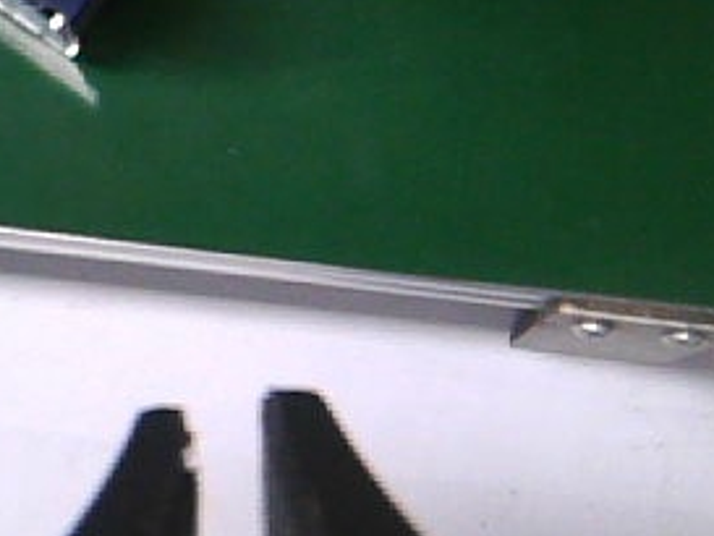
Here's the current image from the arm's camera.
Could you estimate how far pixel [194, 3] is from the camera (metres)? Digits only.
0.241
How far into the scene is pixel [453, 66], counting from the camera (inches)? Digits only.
9.5
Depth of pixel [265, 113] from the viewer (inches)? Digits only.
9.4
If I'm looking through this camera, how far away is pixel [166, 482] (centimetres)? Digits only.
10.4
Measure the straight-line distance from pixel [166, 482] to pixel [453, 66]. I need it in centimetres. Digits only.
15.0
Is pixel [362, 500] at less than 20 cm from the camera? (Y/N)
Y.
